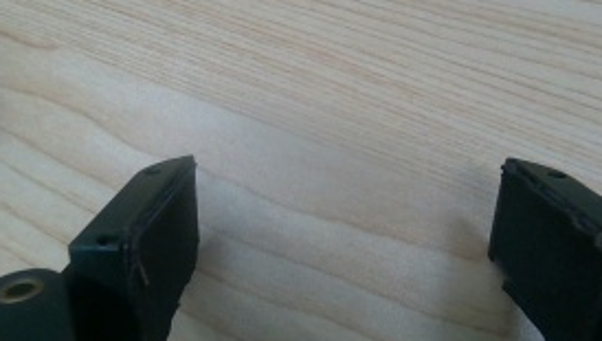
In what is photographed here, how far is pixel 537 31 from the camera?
0.141 meters

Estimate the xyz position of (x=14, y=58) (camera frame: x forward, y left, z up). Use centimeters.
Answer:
(13.5, 8.2, 3.2)

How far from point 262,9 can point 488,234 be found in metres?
0.091

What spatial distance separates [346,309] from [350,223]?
0.020 metres

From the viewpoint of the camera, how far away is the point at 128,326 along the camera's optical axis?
0.215ft

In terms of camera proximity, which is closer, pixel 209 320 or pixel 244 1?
pixel 209 320

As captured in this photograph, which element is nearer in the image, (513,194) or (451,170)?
(513,194)

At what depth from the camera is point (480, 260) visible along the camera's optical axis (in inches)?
4.22

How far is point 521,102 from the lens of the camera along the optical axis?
0.129 m

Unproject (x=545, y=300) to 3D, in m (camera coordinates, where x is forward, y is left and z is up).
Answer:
(0.076, -0.039, -0.021)

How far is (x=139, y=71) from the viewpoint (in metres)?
0.133

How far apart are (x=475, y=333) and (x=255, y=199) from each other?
56mm

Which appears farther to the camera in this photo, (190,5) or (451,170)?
(190,5)

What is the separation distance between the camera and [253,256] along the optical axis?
0.107m

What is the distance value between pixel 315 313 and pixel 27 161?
80mm

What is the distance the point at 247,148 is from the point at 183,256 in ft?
0.138

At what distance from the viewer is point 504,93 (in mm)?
130

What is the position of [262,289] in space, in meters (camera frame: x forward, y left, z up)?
(0.104, 0.008, -0.026)

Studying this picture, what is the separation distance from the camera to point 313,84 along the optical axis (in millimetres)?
131

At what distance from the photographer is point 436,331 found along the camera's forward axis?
0.327 ft

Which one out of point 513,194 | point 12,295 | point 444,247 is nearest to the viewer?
point 12,295

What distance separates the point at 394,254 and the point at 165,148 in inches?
2.43

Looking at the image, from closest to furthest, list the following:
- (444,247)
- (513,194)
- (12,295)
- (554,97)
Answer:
(12,295) < (513,194) < (444,247) < (554,97)
